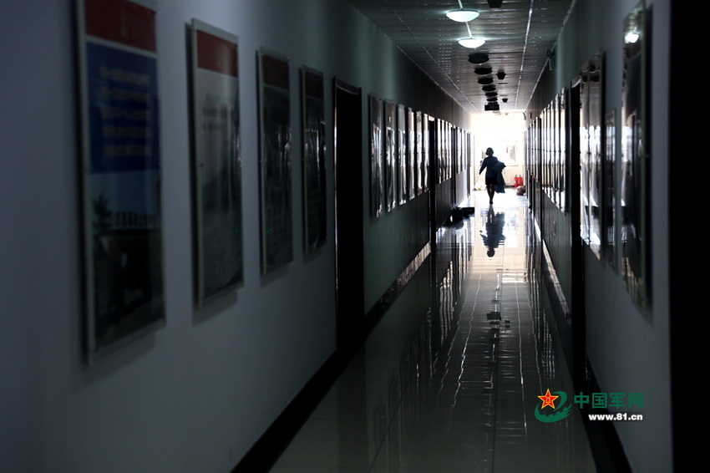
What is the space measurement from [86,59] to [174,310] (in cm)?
129

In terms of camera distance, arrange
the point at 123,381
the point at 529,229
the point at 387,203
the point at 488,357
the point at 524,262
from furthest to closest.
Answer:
the point at 529,229, the point at 524,262, the point at 387,203, the point at 488,357, the point at 123,381

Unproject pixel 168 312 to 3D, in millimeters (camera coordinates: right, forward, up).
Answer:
(-786, 3766, -318)

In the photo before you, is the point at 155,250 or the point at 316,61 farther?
the point at 316,61

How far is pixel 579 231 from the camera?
8.40m

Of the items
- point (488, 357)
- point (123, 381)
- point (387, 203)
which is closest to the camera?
point (123, 381)

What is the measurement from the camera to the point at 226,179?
452 centimetres

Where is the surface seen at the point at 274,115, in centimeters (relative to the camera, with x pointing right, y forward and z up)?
(-49, 545, 74)

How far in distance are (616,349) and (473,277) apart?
6997mm

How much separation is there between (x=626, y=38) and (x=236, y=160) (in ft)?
6.82

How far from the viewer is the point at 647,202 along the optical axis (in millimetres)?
3791

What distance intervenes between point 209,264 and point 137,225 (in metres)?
0.91

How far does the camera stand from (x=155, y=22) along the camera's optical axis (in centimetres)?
359

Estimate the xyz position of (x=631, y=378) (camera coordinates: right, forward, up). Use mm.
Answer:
(1412, 4562, -722)

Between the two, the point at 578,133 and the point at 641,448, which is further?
the point at 578,133

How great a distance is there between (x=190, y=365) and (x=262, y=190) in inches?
57.1

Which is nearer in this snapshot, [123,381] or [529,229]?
[123,381]

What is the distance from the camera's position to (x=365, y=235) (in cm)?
941

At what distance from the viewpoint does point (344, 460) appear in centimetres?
493

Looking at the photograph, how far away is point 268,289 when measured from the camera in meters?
5.43

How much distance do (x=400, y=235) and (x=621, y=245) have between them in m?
7.77

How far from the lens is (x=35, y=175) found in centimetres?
267

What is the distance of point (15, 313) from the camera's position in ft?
8.43
